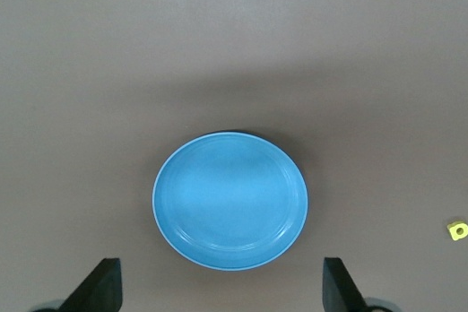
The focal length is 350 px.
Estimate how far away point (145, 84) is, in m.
0.42
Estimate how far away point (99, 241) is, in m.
0.48
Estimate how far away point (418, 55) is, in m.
0.41
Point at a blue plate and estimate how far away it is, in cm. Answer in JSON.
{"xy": [230, 195], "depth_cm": 46.0}
